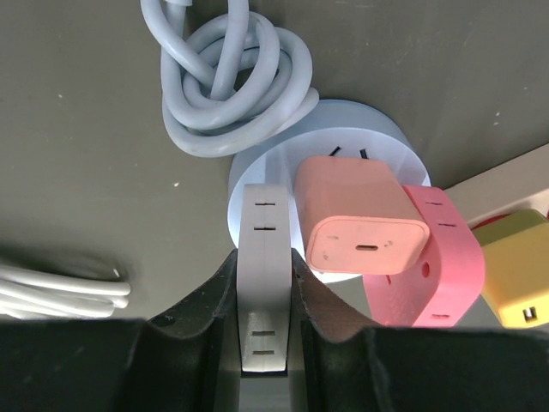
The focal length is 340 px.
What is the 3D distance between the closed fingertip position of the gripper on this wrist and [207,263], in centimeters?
9.0

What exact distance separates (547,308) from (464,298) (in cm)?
5.6

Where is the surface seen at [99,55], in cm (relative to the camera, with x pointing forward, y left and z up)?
(14.1, 7.4, 6.5)

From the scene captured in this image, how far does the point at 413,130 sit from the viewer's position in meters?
0.171

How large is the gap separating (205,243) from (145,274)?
5.4 cm

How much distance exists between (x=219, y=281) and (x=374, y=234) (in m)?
0.056

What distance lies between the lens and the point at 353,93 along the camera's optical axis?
0.514 feet

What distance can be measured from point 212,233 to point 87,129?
8.9cm

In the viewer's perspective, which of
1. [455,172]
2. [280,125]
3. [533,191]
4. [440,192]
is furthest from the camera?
[455,172]

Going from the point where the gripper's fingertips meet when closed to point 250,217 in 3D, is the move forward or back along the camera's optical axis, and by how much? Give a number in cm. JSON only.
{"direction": "back", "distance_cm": 3.3}

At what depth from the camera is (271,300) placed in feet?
0.335

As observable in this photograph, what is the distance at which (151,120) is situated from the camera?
0.528 ft

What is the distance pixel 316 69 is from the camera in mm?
149

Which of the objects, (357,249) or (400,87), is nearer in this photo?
(357,249)

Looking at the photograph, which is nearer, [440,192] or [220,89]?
[220,89]

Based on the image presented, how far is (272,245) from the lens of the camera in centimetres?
10.7

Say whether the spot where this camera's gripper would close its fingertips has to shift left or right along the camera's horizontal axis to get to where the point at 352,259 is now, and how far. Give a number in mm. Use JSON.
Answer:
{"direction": "right", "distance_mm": 33}

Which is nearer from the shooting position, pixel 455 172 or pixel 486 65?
pixel 486 65

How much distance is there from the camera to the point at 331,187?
12.6cm

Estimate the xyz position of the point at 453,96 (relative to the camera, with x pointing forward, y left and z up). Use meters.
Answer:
(0.160, -0.086, 0.054)

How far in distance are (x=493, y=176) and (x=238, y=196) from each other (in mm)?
138

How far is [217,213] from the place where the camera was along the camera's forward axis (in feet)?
0.655

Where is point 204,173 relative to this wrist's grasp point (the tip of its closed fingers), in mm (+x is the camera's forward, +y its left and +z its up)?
(33, 34, 39)

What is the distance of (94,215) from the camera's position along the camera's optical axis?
19.7 cm

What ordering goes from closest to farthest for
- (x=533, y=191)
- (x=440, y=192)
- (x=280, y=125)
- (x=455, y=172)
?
1. (x=280, y=125)
2. (x=440, y=192)
3. (x=533, y=191)
4. (x=455, y=172)

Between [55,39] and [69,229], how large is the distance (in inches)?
4.38

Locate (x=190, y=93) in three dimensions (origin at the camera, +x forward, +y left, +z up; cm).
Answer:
(11.9, 3.0, 4.1)
